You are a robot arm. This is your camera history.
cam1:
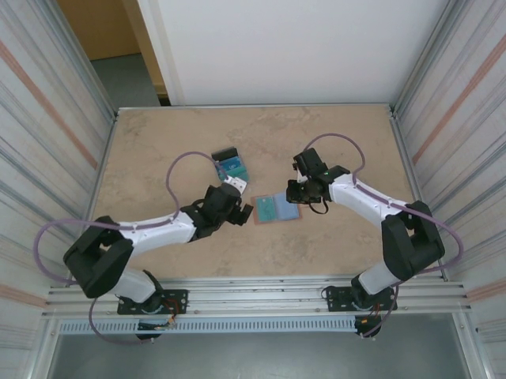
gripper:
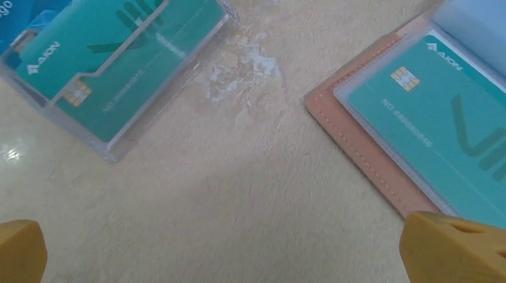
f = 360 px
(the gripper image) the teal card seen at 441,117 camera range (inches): 6
